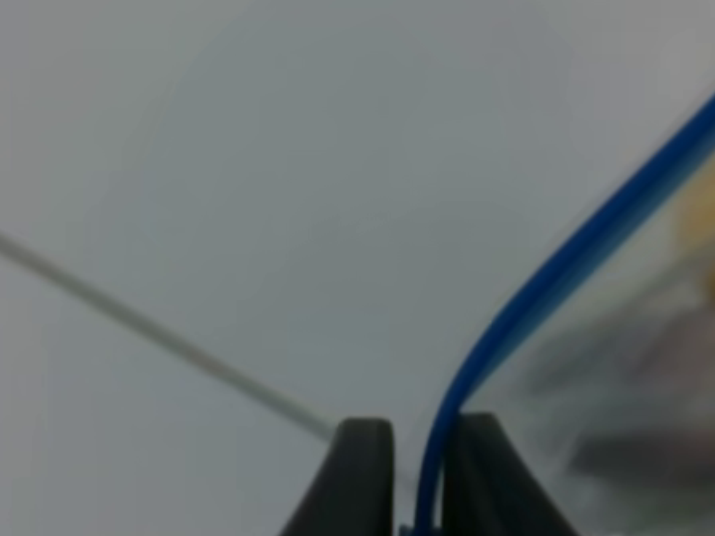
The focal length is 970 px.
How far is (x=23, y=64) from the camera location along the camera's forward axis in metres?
0.352

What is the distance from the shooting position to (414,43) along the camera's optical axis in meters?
0.344

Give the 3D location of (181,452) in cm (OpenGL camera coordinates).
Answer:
(-6.6, -7.0, -37.2)

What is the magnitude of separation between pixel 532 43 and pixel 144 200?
152 millimetres

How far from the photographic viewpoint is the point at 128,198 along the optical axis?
1.179 ft

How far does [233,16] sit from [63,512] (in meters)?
0.194

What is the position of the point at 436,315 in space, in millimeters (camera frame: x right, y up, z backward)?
(29, -17, -357)

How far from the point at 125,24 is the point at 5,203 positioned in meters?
0.079

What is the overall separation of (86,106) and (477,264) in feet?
0.501

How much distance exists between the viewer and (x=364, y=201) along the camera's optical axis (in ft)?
1.163

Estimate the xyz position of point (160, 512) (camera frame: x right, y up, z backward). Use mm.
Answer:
(-74, -92, -372)

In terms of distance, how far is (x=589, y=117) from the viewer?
34.9 centimetres

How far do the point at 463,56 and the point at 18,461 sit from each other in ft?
0.728

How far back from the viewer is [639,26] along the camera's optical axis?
0.349 m

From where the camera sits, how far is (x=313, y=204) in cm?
35.5

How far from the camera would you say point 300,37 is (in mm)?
345

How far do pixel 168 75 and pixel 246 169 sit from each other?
4.3 centimetres

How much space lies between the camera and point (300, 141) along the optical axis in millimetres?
352
